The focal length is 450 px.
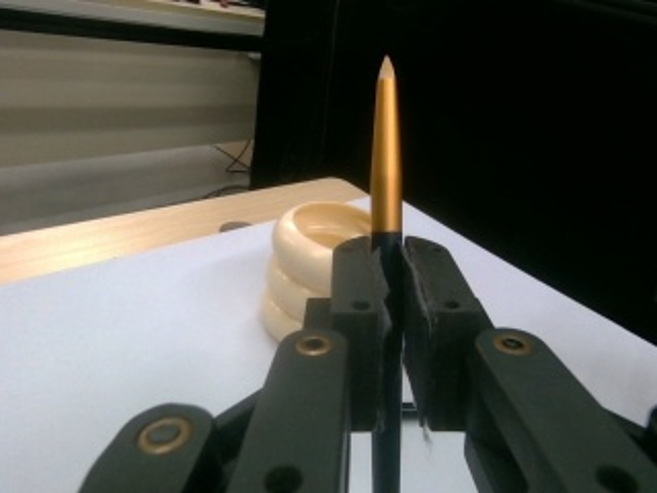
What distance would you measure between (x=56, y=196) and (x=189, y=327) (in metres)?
1.562

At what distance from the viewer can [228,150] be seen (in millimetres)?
2182

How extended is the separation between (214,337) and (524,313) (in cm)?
32.4

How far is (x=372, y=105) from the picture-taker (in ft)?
4.431

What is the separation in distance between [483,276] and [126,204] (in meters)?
1.663

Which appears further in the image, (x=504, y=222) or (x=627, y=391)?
(x=504, y=222)

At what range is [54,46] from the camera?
1274 millimetres

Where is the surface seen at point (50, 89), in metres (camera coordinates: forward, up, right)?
(1.316, 0.456, -0.807)

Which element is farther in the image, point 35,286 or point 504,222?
point 504,222

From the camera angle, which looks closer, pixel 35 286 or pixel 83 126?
pixel 35 286

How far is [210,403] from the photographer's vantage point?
0.300 m

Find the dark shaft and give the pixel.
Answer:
(384, 391)

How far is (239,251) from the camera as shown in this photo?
1.506ft

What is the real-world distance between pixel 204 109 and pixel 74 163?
1.635 feet

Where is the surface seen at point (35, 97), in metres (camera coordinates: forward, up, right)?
(1.302, 0.427, -0.838)

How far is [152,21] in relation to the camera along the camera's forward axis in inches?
41.90

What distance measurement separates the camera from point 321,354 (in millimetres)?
68

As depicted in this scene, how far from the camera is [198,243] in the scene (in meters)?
0.455
